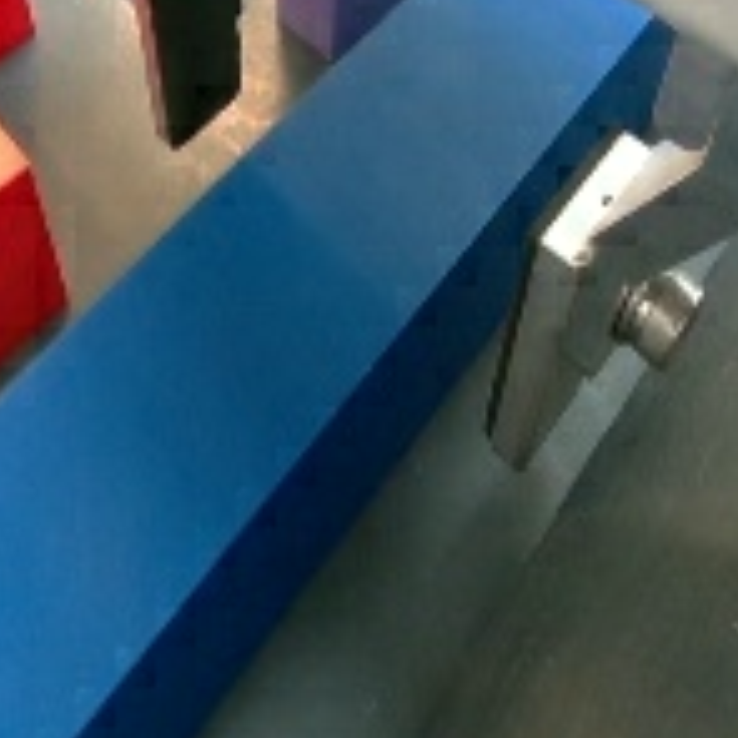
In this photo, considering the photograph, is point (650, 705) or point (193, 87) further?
point (193, 87)

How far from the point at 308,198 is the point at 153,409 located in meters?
0.038

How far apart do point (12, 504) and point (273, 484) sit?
35mm

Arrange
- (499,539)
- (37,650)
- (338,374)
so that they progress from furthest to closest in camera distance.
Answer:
1. (499,539)
2. (338,374)
3. (37,650)

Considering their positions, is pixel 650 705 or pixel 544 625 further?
pixel 544 625

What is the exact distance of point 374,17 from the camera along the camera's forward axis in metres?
0.204

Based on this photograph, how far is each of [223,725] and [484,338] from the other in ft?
0.248

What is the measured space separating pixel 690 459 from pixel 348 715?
0.062 metres

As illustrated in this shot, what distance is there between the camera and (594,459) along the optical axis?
0.462 feet

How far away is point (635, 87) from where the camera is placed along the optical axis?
0.527 ft

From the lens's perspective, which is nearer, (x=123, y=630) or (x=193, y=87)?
(x=123, y=630)

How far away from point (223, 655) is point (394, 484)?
44 mm

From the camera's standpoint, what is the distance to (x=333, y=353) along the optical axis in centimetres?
11.6

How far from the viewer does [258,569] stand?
114 millimetres

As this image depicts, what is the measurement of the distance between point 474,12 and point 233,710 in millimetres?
105

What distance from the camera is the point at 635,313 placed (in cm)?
12.0

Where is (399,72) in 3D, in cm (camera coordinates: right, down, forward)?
(0.5, -4.0, 14.4)

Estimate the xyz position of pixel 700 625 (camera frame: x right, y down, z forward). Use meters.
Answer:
(0.042, 0.024, 0.102)

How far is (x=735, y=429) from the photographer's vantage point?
124 mm

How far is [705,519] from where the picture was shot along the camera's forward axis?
4.50 inches

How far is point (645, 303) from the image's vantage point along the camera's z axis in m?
0.119

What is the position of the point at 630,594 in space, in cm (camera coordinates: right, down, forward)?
(3.7, 2.4, 11.3)

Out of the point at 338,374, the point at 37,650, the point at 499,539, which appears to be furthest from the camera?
the point at 499,539
